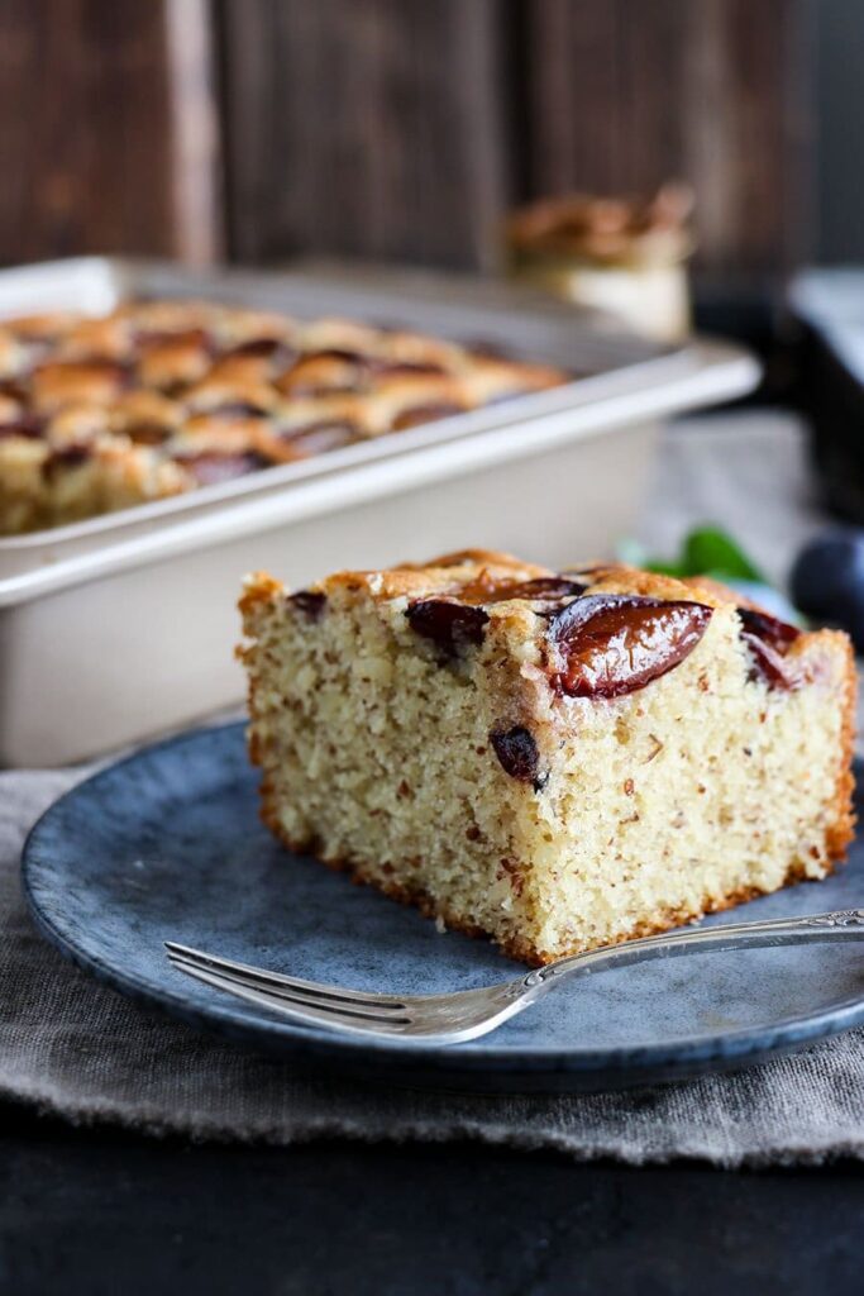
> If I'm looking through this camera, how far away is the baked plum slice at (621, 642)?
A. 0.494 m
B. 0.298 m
A
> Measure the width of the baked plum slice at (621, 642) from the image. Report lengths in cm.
2.0 cm
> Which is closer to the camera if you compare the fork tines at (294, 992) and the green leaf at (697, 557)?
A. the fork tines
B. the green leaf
A
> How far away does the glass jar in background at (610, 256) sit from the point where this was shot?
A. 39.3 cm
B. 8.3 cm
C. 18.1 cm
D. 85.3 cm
D
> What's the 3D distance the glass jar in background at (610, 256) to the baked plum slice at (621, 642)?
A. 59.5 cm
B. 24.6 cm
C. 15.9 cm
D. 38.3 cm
D
